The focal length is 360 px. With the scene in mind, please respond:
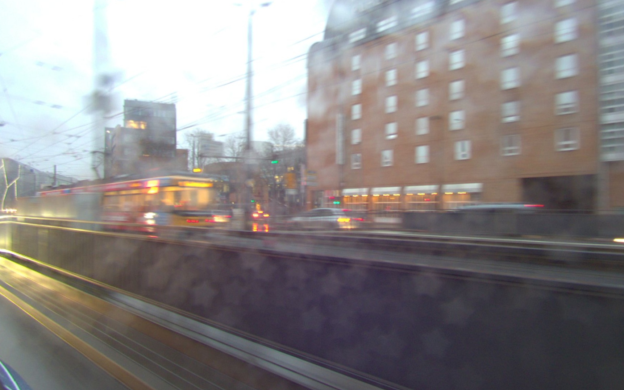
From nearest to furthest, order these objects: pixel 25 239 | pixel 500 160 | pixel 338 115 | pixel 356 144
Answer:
pixel 338 115 → pixel 25 239 → pixel 500 160 → pixel 356 144

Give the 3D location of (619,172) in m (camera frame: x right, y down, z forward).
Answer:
(22.15, -1.58, 26.92)

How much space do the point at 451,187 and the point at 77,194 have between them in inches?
1219

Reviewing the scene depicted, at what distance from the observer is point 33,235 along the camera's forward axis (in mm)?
6960

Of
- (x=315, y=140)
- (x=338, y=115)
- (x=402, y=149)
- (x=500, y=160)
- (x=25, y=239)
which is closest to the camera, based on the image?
(x=338, y=115)

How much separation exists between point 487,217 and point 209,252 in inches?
402

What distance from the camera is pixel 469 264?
997 centimetres

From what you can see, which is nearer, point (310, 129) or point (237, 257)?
point (237, 257)

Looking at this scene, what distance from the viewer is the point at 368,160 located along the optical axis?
40.1 m

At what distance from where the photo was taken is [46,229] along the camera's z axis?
6.39 metres

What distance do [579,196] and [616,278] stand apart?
40081mm

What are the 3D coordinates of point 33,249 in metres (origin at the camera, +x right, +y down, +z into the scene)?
(-5.53, 1.06, 6.98)

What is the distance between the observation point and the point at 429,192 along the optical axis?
115 feet

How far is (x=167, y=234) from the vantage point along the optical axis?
16.8 meters

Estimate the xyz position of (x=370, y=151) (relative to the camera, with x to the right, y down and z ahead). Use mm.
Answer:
(6449, -4660, 39933)

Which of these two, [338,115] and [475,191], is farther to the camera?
[475,191]

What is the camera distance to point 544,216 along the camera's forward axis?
12584 mm

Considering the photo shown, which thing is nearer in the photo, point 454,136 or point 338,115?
point 338,115

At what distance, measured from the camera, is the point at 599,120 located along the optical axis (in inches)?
1072

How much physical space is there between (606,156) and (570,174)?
239cm

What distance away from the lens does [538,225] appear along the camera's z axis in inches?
499

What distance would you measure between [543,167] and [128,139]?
7439 centimetres

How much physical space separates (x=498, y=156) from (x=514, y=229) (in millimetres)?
19820
